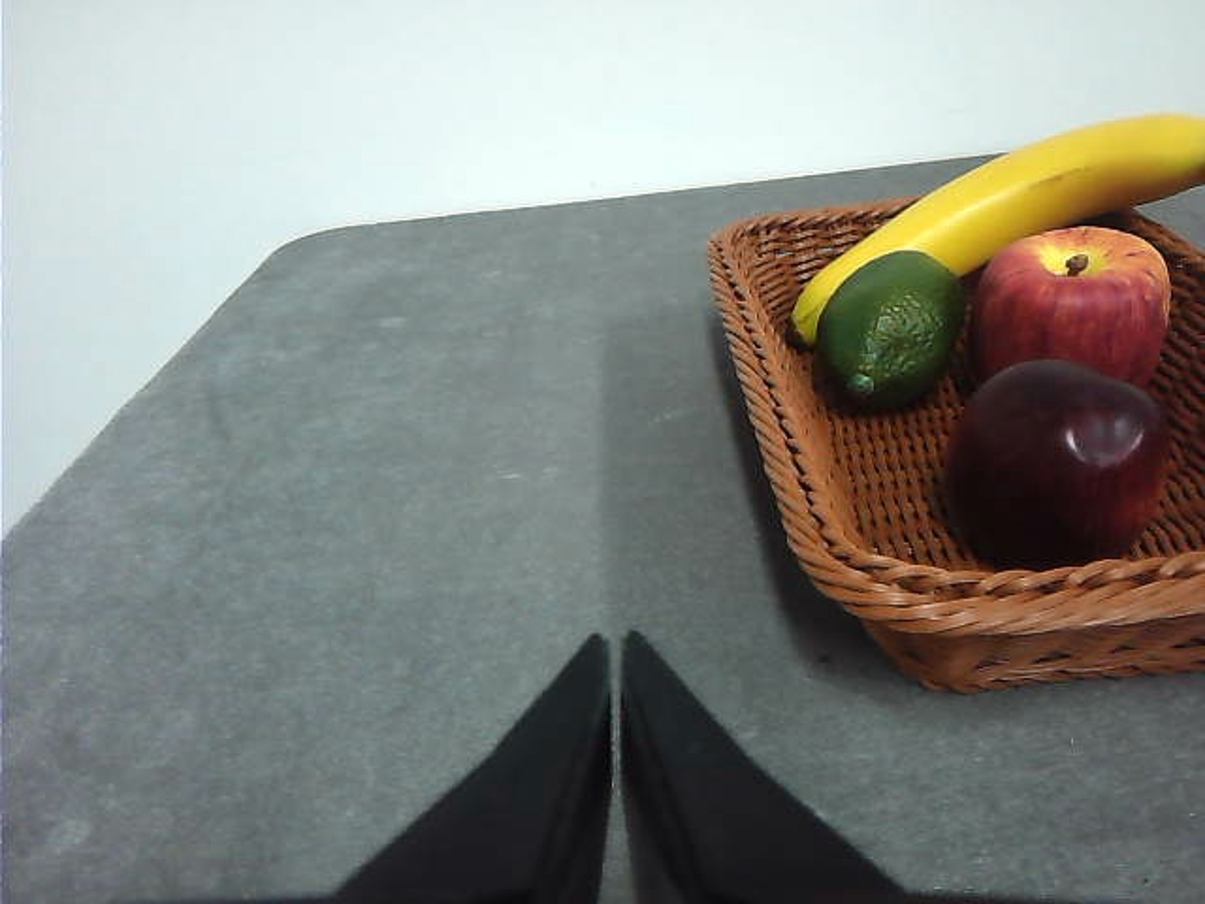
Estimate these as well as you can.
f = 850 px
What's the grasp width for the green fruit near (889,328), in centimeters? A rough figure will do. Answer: 7 cm.
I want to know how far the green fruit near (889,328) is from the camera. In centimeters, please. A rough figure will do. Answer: 34 cm.
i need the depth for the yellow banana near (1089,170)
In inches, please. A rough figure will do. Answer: 14 in.
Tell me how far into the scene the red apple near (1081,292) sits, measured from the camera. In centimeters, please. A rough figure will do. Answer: 30 cm.
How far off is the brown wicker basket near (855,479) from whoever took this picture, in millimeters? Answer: 331 mm.
